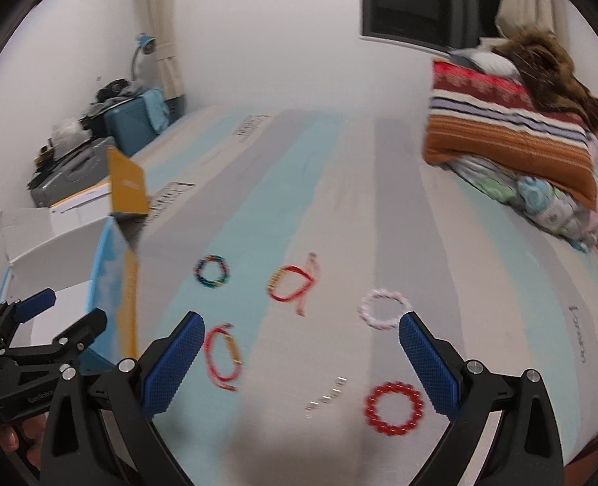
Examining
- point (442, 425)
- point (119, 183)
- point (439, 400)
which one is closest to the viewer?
point (439, 400)

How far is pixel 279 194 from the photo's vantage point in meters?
0.560

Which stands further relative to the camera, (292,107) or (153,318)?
(292,107)

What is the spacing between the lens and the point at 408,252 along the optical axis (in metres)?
0.413

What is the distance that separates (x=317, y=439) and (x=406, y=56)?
126.8 centimetres

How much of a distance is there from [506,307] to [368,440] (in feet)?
1.078

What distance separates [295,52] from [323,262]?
103.8 centimetres

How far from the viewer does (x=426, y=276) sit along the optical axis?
0.366 m

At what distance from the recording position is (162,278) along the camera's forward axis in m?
0.366

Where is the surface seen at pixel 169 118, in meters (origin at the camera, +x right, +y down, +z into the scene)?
(-0.730, -0.701, 1.091)

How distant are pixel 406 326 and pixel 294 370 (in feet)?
0.669

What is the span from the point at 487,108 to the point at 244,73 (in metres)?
1.087

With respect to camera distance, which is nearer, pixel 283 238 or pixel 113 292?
pixel 113 292

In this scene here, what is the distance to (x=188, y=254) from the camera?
0.409 meters

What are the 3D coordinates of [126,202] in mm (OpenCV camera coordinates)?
(-332, -80, 375)

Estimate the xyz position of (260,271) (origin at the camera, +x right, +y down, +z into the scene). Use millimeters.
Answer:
(-61, 45, 380)

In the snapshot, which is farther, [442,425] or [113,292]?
[113,292]

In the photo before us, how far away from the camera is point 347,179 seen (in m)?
0.618

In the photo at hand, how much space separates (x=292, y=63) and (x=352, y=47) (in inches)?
11.57

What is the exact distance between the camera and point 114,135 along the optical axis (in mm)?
796

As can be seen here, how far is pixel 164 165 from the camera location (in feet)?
2.397

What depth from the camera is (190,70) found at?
0.988m

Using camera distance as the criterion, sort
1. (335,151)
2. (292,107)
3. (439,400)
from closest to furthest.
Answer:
1. (439,400)
2. (335,151)
3. (292,107)
